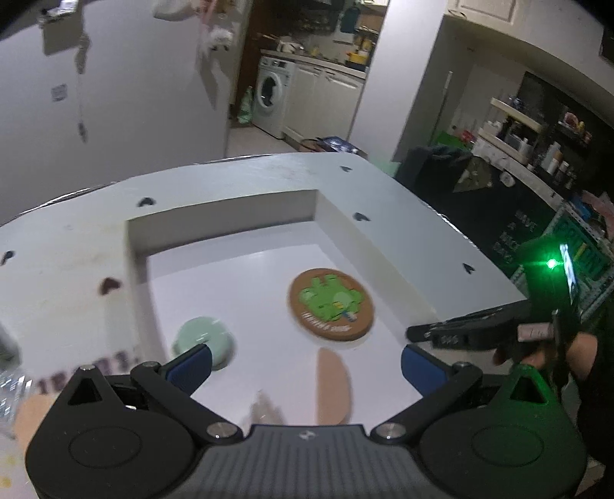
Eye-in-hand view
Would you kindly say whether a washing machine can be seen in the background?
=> Yes, a white washing machine is visible in the background.
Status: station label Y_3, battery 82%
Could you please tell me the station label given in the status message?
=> The label is Y_3.
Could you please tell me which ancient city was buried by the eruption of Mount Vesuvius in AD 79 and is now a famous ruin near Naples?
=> Pompeii was buried by that eruption.
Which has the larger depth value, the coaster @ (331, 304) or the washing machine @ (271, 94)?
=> That would be the washing machine.
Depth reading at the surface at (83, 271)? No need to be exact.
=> The surface at (83, 271) sits about 11 inches away.
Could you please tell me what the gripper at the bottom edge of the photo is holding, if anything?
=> The gripper is not holding anything; its fingers are open.
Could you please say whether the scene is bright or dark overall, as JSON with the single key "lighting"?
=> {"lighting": "bright"}
